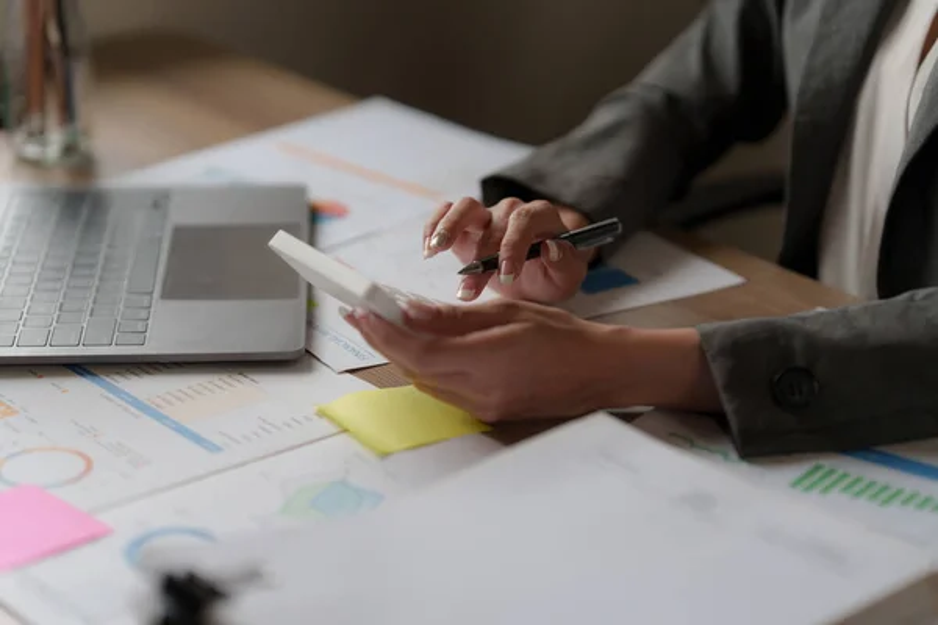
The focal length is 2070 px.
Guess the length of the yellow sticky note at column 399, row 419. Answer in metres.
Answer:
0.09 m
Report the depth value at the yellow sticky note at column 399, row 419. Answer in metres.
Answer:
1.05 m
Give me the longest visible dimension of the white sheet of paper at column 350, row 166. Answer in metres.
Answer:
0.28 m
